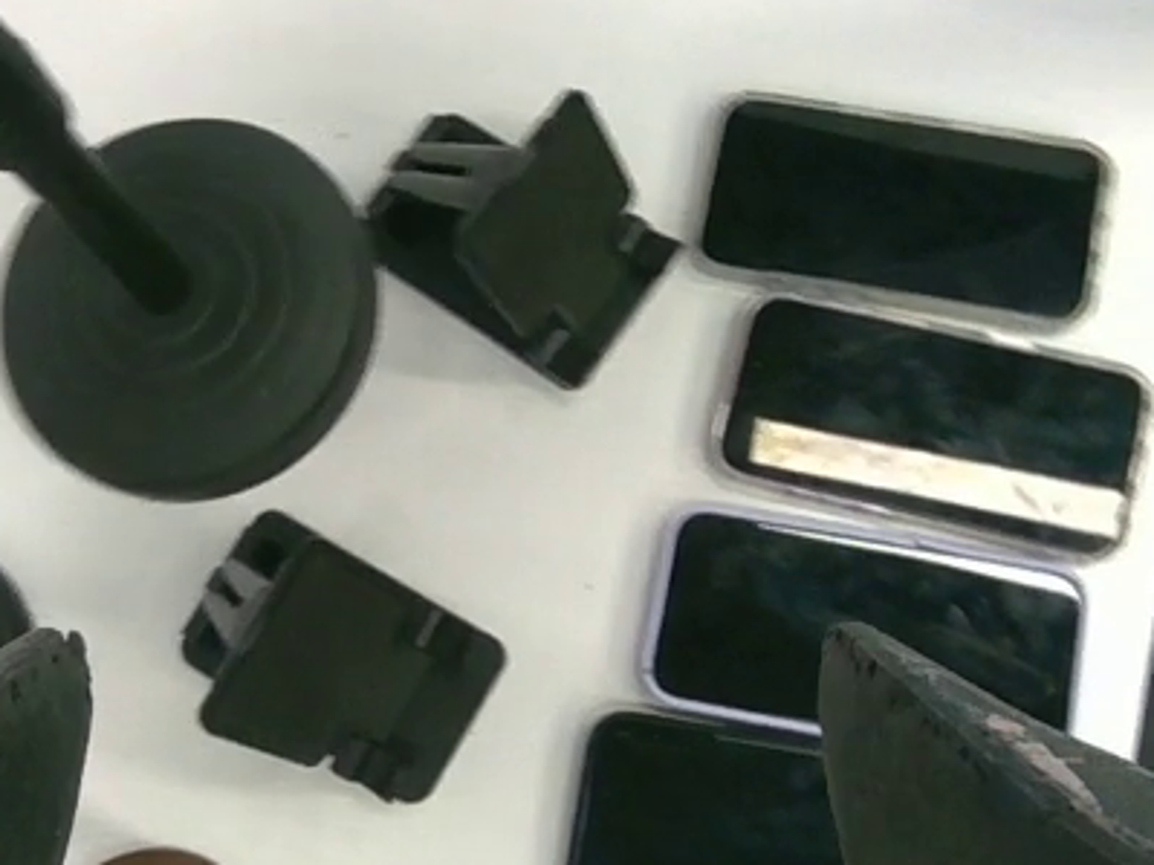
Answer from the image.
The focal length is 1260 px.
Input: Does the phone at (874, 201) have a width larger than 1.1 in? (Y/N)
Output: Y
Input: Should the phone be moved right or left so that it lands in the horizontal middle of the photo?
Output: left
